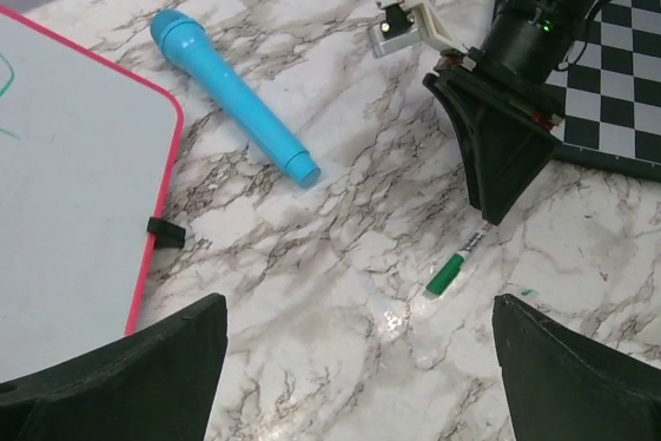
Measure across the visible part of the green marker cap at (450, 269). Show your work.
Physical span ≈ 4.2 cm
Edges: (432, 292), (461, 256)
Span in the image = sqrt((461 - 432)^2 + (292 - 256)^2) = 46 px
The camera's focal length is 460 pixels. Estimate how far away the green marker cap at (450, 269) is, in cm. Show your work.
Distance from the camera = focal length * physical span / span in the image = 460 * 4.2 / 46 = 42.0 cm
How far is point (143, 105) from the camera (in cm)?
39.9
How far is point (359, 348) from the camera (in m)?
0.379
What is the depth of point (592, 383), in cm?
8.1
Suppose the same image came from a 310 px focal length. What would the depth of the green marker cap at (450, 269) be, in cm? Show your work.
Distance from the camera = focal length * physical span / span in the image = 310 * 4.2 / 46 = 28.3 cm
